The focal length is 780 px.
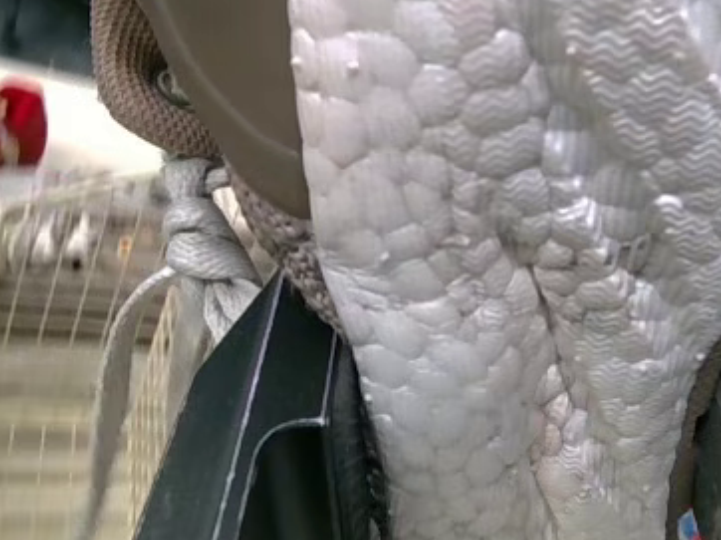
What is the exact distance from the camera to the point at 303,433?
2.49 inches

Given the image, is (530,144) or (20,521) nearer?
(530,144)

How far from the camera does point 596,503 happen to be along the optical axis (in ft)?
0.25

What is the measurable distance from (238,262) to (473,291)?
0.114ft

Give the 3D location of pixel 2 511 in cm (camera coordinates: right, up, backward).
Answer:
(-15.5, -10.4, -36.9)

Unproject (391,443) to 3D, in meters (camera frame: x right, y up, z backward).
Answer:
(0.003, -0.015, -0.071)

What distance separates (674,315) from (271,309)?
0.118 ft

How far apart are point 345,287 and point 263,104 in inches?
0.63

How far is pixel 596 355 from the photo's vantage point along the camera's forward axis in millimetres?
65

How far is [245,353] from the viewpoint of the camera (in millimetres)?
71

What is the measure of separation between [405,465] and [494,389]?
1.2 cm

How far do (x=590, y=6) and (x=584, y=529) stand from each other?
0.169 ft

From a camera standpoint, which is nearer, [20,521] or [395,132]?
[395,132]

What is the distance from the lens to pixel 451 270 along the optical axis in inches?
2.40

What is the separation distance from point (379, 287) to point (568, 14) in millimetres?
25

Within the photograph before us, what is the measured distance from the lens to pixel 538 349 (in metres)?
0.07

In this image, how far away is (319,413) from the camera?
63 millimetres

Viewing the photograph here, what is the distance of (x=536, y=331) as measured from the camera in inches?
2.57

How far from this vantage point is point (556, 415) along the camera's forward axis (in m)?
0.07

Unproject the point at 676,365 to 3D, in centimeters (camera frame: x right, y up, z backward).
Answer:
(2.7, -0.8, -6.5)
